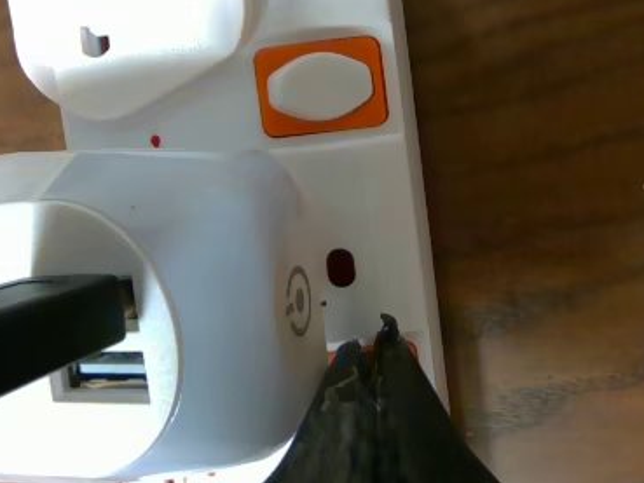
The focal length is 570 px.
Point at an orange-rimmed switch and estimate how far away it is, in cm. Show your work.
Position in the image: (320, 77)
Endpoints: (260, 93), (383, 80)
Size in pixels = sqrt((383 - 260)**2 + (93 - 80)**2) = 124 px
Physical size ~ 2.1 cm
Depth = focal length * physical size / size in pixels = 570 * 2.1 / 124 = 9.7 cm
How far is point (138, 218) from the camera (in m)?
0.070
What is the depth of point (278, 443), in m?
0.075
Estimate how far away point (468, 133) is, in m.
0.114
